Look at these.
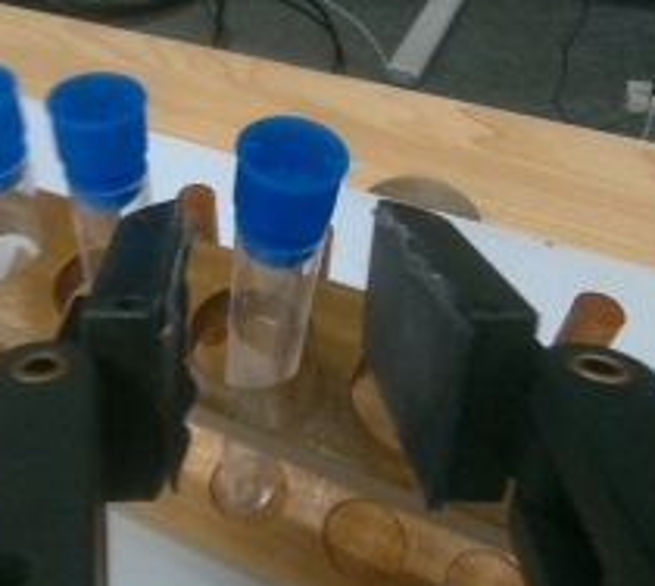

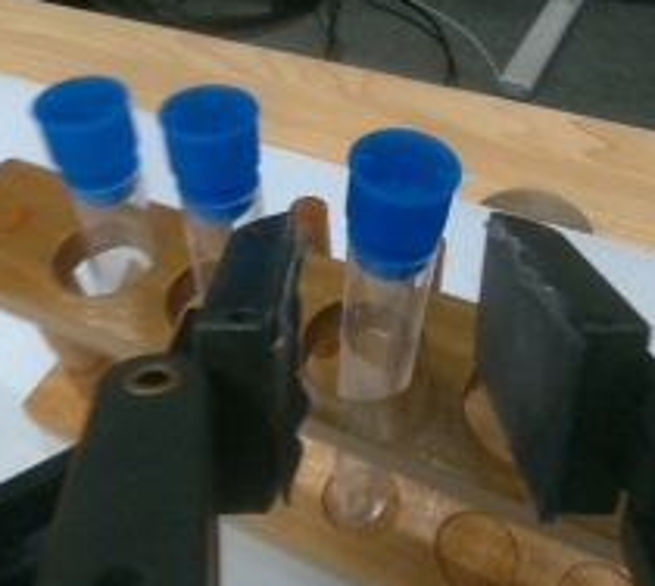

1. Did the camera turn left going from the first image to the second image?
Yes
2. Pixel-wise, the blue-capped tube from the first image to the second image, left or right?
Right
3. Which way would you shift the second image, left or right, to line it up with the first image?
Left
